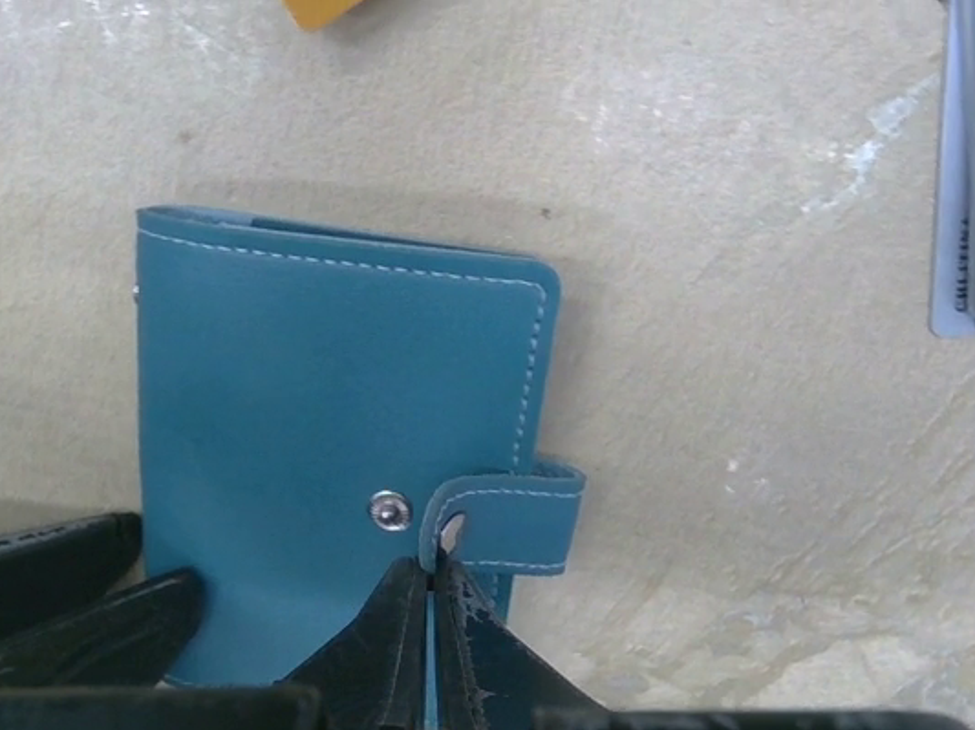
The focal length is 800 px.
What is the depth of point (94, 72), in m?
0.143
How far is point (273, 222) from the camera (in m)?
0.149
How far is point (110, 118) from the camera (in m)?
0.146
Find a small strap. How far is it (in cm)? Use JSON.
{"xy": [516, 507], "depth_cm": 15.0}
